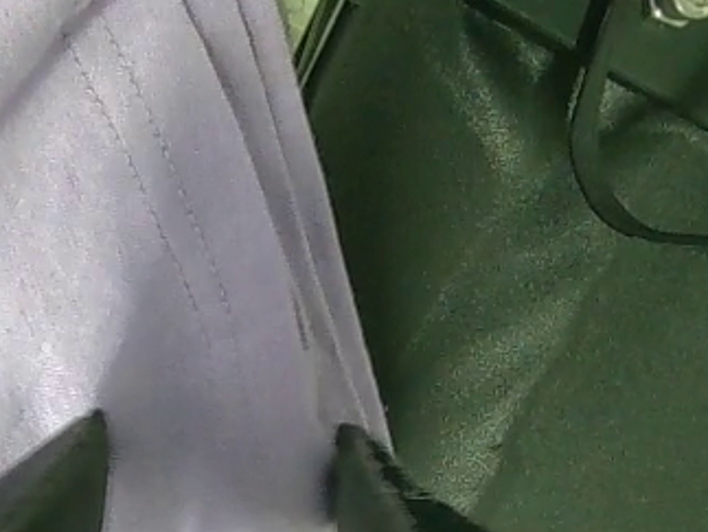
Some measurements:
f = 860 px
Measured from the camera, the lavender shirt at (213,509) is 15.7 cm away.
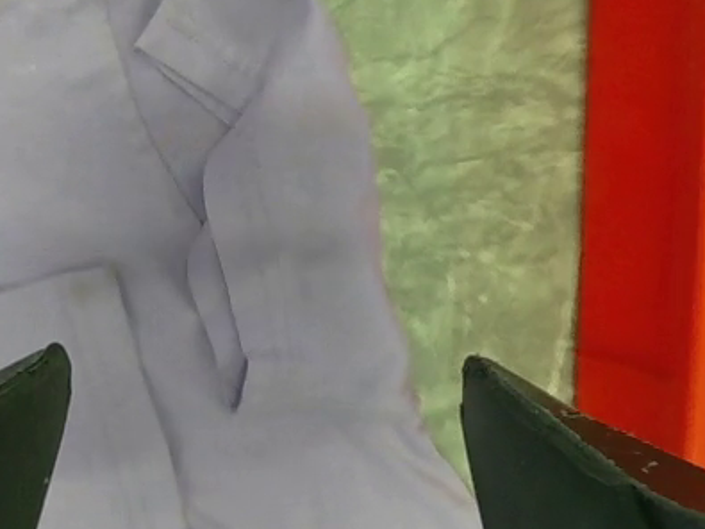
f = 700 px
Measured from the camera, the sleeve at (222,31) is 25.3 cm away.
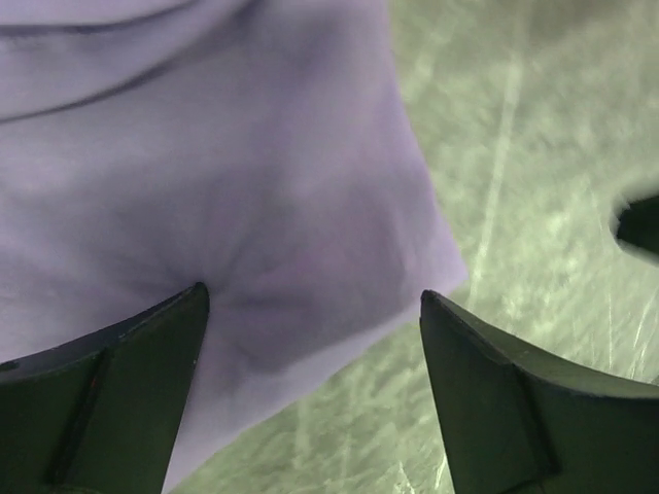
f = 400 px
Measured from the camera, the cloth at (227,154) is 14.1 cm away.
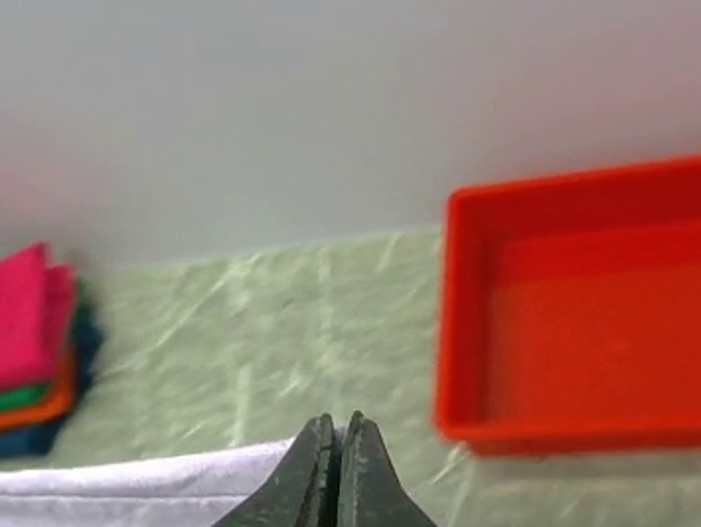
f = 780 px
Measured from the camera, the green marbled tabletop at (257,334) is 88.1 cm away.
